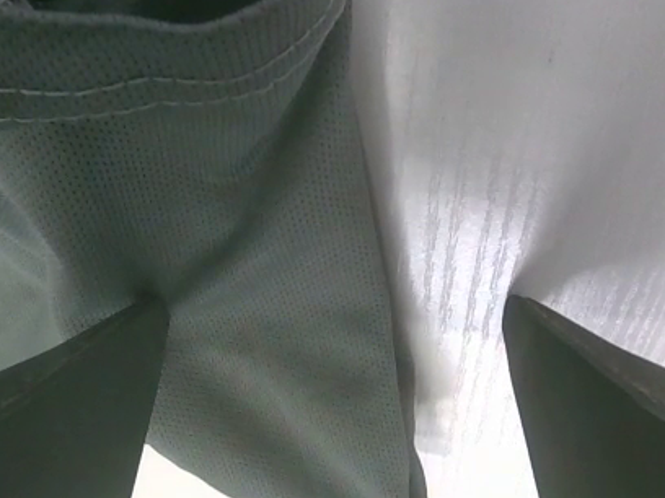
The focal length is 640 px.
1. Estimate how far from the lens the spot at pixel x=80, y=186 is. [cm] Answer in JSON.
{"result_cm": 13.0}
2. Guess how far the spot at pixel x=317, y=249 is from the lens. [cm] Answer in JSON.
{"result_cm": 15.5}
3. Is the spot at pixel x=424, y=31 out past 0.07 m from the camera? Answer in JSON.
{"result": true}
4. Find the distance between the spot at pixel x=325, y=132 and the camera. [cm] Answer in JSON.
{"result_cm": 13.5}
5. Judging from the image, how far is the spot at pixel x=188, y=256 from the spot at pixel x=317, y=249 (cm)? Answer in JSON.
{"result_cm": 3.2}
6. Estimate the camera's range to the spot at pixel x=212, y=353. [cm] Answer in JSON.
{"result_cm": 18.2}
